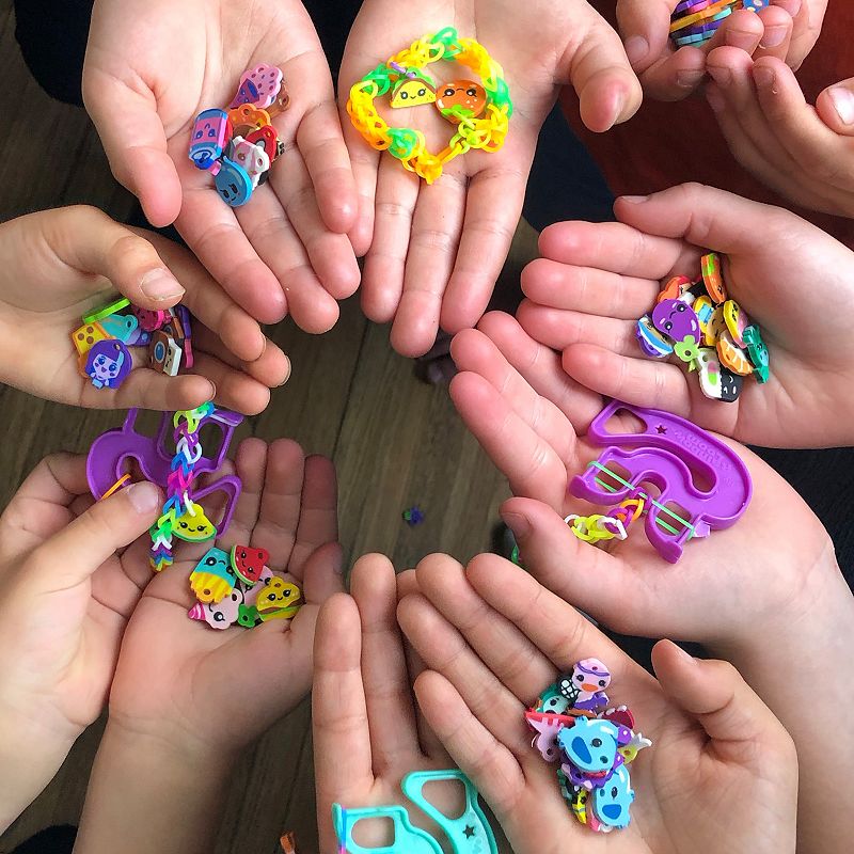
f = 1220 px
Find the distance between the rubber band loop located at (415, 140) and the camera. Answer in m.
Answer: about 0.475 metres
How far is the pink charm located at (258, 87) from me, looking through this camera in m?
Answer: about 0.473 metres
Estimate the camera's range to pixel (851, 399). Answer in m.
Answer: about 0.494 metres
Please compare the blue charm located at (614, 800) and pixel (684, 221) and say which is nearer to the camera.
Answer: the blue charm located at (614, 800)
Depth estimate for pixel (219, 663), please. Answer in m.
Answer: about 0.485 metres
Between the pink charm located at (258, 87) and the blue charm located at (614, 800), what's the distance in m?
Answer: about 0.295 metres
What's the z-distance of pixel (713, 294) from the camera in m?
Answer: about 0.491 metres
